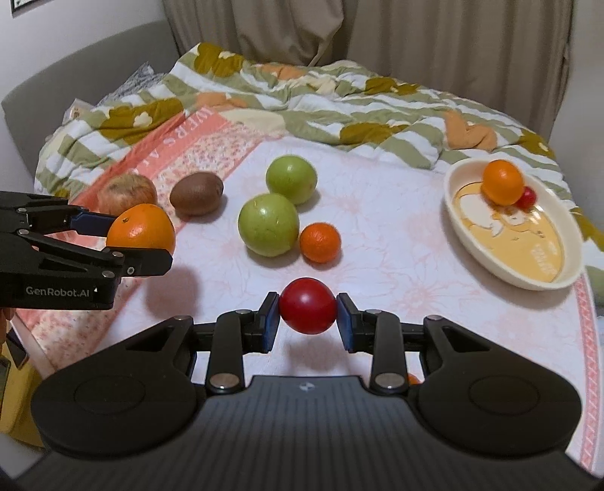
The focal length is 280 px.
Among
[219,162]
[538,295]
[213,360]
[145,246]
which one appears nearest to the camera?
[213,360]

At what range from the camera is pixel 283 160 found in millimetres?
288

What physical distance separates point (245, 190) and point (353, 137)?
0.505 meters

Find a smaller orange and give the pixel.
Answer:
[503, 182]

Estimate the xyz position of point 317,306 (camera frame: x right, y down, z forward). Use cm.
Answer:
(0.6, 3.5, 13.2)

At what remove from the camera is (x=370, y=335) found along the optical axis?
0.321 ft

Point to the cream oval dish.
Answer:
(468,230)

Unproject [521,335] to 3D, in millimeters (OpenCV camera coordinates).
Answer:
(196, 94, 188)

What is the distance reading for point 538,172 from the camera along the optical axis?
639mm

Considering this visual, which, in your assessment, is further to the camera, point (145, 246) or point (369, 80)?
point (369, 80)

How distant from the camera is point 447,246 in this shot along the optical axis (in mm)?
262

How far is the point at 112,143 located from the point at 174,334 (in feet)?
3.318

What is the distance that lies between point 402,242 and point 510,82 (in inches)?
54.57

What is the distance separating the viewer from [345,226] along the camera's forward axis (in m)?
0.285

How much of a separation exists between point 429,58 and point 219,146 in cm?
123.5

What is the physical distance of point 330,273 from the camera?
0.248 meters

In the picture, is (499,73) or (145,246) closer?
(145,246)

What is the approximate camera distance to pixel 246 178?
0.345 meters

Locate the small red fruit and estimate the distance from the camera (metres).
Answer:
(308, 306), 0.131 metres

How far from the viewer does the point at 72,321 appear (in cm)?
20.6
